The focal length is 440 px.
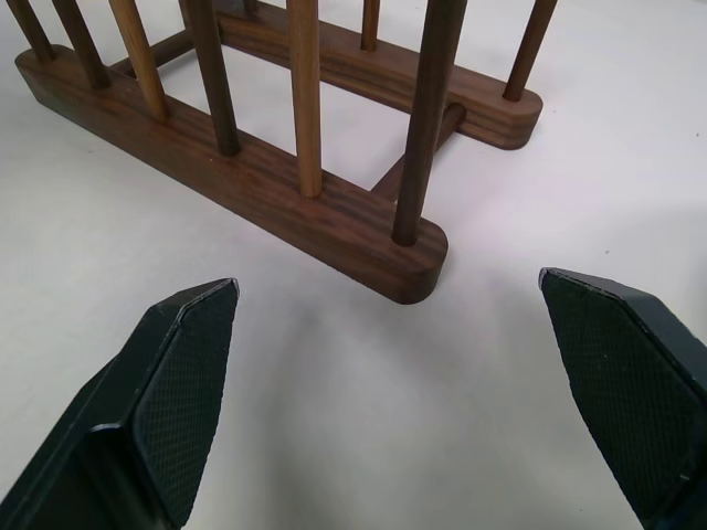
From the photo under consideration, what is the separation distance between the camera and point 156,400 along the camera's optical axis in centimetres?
6.2

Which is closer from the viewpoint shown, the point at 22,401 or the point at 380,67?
the point at 22,401

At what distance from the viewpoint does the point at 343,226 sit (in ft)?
0.47

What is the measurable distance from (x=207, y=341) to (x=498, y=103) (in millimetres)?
170

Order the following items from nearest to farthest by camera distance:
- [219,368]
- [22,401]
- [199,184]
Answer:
1. [219,368]
2. [22,401]
3. [199,184]

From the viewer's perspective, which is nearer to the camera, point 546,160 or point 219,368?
point 219,368

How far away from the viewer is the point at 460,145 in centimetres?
20.5

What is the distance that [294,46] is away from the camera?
11.6 centimetres

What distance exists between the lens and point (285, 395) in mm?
127

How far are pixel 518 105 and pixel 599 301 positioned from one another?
0.14 metres

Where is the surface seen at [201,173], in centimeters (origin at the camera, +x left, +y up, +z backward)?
(5.7, 3.5, -17.0)

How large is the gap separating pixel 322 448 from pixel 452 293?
0.07 m

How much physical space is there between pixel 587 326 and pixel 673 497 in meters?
0.03

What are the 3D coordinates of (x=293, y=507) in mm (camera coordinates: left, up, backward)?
(14, -61, -109)

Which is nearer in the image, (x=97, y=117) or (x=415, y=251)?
(x=415, y=251)

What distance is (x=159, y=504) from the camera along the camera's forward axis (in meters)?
0.06

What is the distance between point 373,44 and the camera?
0.22 m

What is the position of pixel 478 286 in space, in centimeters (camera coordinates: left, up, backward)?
(-4.6, -0.8, -15.3)

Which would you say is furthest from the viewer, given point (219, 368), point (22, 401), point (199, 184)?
point (199, 184)

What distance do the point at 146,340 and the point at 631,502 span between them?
0.272 ft

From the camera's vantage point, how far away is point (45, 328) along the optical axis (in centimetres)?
14.1

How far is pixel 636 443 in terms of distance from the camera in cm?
7.0

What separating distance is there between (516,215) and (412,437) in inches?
3.95
